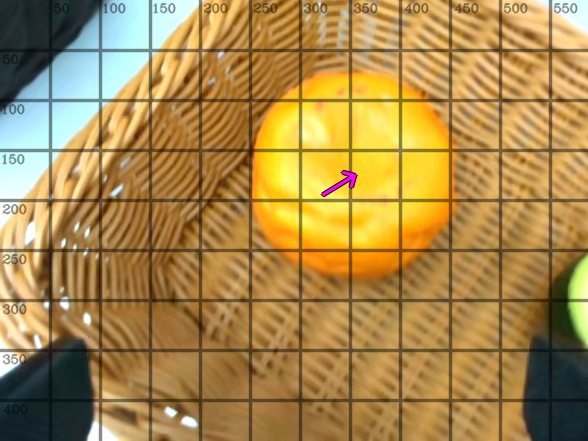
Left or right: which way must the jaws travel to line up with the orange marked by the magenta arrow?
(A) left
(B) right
(B)
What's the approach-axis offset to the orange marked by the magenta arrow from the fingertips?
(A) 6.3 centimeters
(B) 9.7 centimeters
(A)
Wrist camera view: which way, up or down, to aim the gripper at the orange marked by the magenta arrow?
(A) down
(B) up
(B)
